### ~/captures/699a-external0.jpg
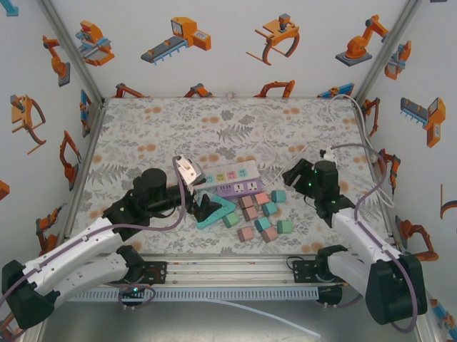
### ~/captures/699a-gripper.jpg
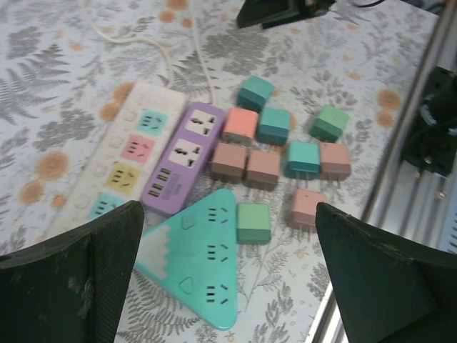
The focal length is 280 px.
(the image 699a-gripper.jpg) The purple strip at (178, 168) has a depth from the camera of 345mm.
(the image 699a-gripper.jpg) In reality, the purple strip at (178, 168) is 53mm wide.
